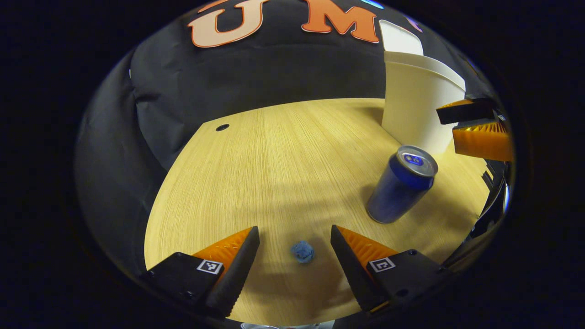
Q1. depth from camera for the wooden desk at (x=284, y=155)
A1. Measured from the camera, the wooden desk at (x=284, y=155) is 0.284 metres away.

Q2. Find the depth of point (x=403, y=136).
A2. Point (x=403, y=136) is at a depth of 0.263 metres.

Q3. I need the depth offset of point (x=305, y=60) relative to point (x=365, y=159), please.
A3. How much farther point (x=305, y=60) is than point (x=365, y=159) from the camera: 0.151 metres.

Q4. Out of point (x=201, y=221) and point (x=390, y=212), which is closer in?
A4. Comparing point (x=201, y=221) with point (x=390, y=212), the nearer to the camera is point (x=390, y=212).

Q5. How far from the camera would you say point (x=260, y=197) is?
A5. The camera is separated from point (x=260, y=197) by 0.211 metres.

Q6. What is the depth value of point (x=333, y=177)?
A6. Looking through the camera, point (x=333, y=177) is about 0.228 metres away.

